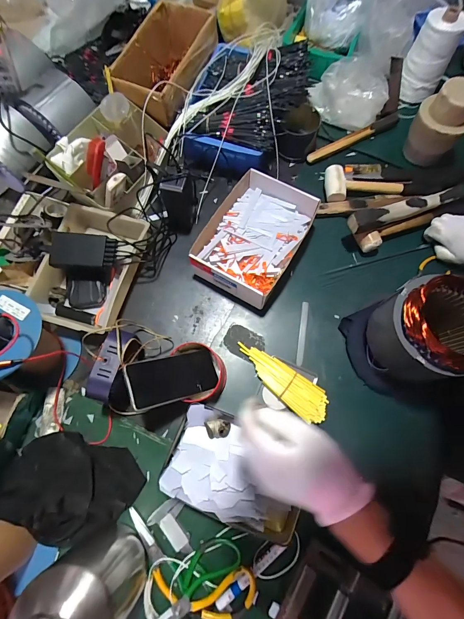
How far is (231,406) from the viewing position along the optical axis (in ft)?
1.866

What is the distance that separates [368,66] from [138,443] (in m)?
1.026

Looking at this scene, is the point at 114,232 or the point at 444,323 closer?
the point at 444,323

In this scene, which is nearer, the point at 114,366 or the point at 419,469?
the point at 114,366

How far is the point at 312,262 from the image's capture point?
671 mm

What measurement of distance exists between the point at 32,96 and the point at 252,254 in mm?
560

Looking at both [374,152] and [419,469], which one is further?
[374,152]

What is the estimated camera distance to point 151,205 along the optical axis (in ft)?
2.360

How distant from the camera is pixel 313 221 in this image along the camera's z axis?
684mm

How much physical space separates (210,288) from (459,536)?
4.592 feet

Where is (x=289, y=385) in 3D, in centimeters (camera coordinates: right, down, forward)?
(10.5, 14.0, 55.8)

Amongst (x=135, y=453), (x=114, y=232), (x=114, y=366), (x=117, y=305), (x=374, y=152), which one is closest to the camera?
(x=114, y=366)

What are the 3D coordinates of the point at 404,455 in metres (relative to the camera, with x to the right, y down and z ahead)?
(0.325, 0.276, 0.574)

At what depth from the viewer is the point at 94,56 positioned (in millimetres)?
919

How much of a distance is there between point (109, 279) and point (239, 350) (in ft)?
1.002

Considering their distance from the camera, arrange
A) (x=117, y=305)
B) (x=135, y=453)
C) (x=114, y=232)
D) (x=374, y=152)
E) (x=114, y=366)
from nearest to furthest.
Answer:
(x=114, y=366)
(x=135, y=453)
(x=117, y=305)
(x=114, y=232)
(x=374, y=152)

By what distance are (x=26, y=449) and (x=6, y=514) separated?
9.5cm

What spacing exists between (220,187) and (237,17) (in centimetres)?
50.5

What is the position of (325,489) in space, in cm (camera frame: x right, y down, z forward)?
(9.2, 17.6, 29.7)

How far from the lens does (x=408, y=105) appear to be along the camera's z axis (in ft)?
2.668

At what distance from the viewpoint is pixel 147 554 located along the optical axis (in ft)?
1.618

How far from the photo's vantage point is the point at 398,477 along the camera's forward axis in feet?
1.869

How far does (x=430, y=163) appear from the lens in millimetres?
732
